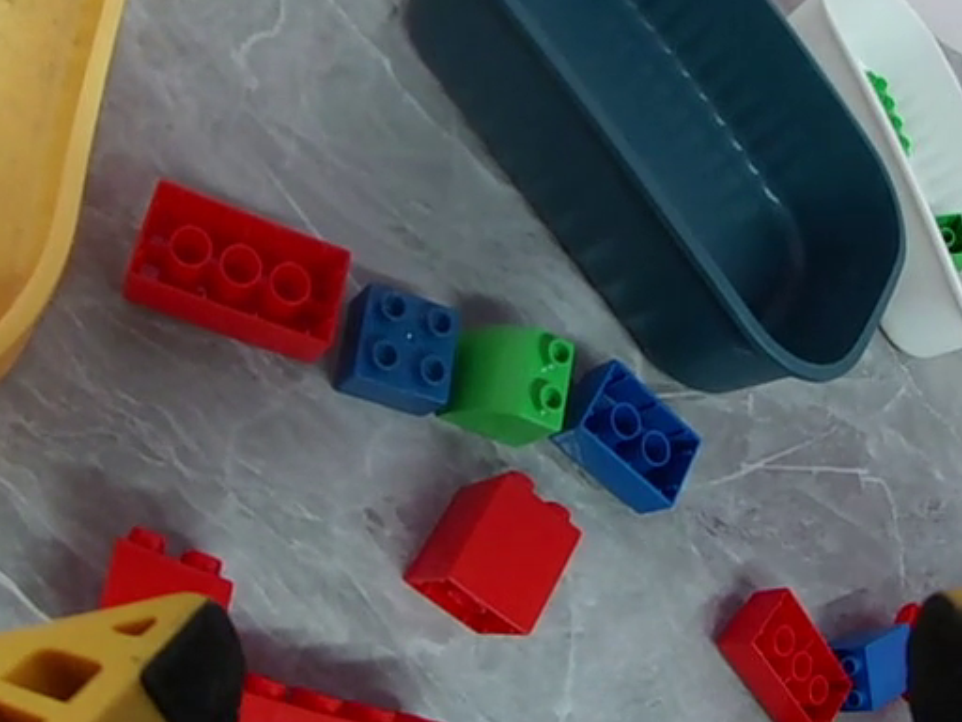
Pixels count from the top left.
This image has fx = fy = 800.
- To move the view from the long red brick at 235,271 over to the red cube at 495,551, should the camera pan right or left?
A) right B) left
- A)
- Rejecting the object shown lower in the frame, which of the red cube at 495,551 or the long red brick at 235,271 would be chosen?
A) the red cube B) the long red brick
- B)
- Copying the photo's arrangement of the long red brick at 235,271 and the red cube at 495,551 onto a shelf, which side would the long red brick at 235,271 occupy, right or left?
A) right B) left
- B)
